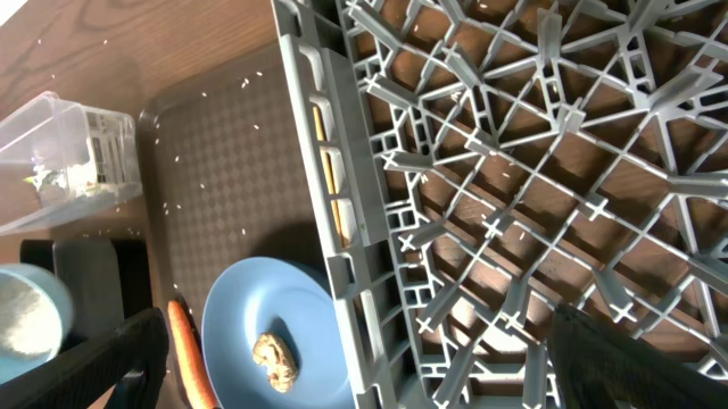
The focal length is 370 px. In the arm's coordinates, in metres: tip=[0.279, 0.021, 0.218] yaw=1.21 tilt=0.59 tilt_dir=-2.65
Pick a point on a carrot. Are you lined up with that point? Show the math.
Carrot: pixel (193, 367)
Going straight down, the gripper lands at: (485, 235)
Gap right in the picture ≈ -0.331 m
Gap up in the picture ≈ -0.184 m
Picture right, in the arm's axes = (cos(yaw), sin(yaw)) = (cos(1.21), sin(1.21)) = (0.353, 0.936)
Picture up, in the arm's axes = (-sin(yaw), cos(yaw)) = (-0.936, 0.353)
Move = gap right × picture right + gap up × picture up = -0.331 × (0.353, 0.936) + (-0.184) × (-0.936, 0.353) = (0.055, -0.375) m
New position = tip + move = (0.279, 0.021) + (0.055, -0.375) = (0.334, -0.354) m
Distance to move = √(0.055² + (-0.375)²) = 0.379 m
Lined up (within 0.02 m)? 0.379 ≥ 0.02, so no
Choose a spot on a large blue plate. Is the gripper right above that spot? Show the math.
Large blue plate: pixel (266, 297)
Going straight down, the gripper lands at: (485, 235)
Gap right in the picture ≈ -0.224 m
Gap up in the picture ≈ -0.083 m
Picture right, in the arm's axes = (cos(yaw), sin(yaw)) = (cos(1.21), sin(1.21)) = (0.353, 0.936)
Picture up, in the arm's axes = (-sin(yaw), cos(yaw)) = (-0.936, 0.353)
Move = gap right × picture right + gap up × picture up = -0.224 × (0.353, 0.936) + (-0.083) × (-0.936, 0.353) = (-0.001, -0.239) m
New position = tip + move = (0.279, 0.021) + (-0.001, -0.239) = (0.278, -0.218) m
Distance to move = √((-0.001)² + (-0.239)²) = 0.239 m
Lined up (within 0.02 m)? 0.239 ≥ 0.02, so no
